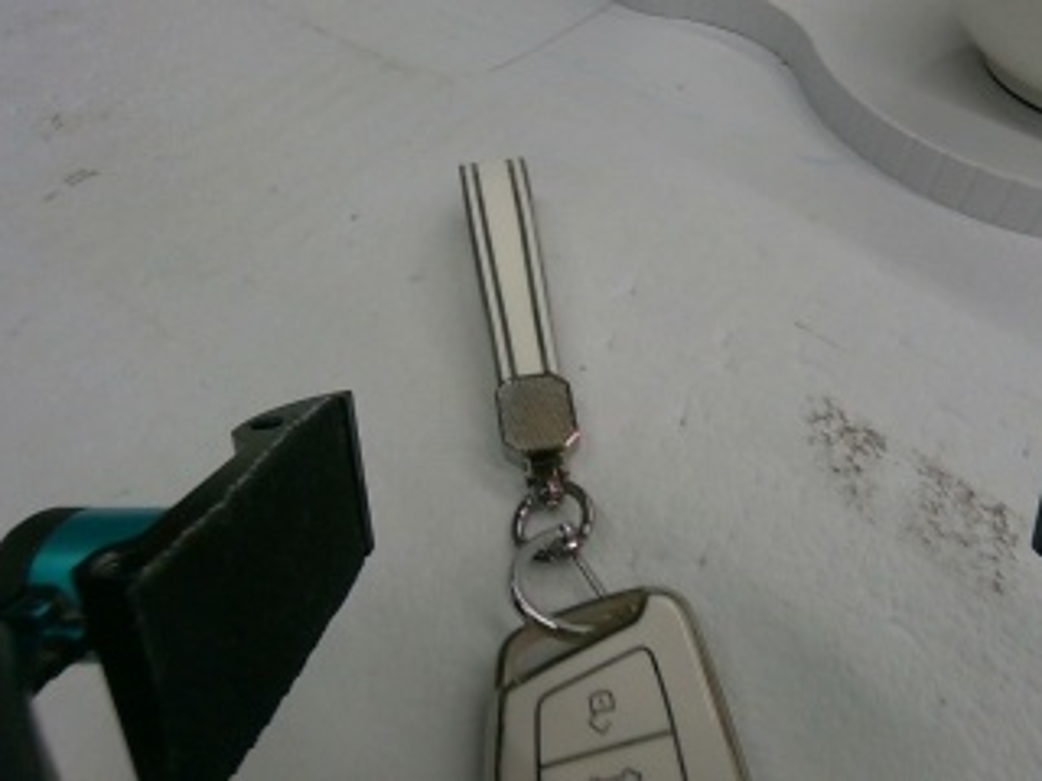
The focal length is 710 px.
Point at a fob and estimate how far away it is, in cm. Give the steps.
Location: (607, 714)
Edge pixels: (499, 685), (714, 685)
Apparent size = 714 - 499 = 215 px
Physical size ≈ 3.4 cm
Distance from the camera = focal length · physical size / apparent size = 710 · 3.4 / 215 = 11.2 cm
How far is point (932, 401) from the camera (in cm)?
16.4
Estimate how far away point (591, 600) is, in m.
0.121
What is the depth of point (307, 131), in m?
0.219
